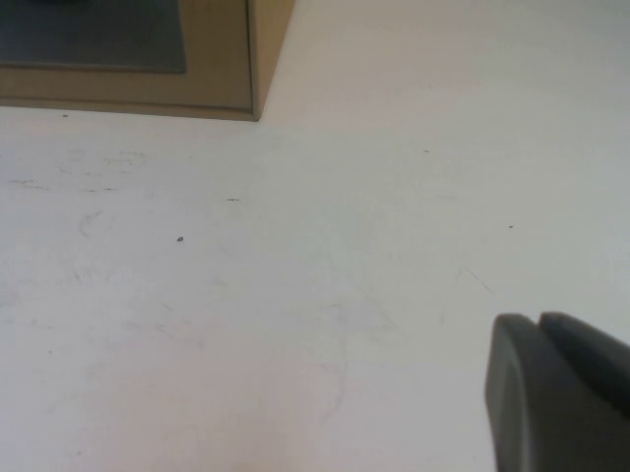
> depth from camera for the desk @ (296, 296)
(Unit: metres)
0.312 metres
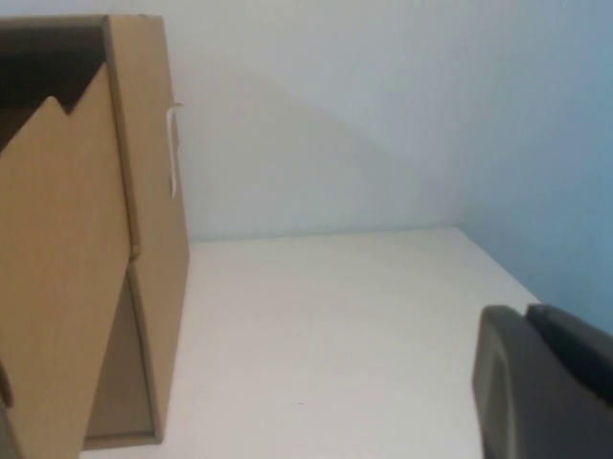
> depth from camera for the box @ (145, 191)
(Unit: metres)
0.410 metres
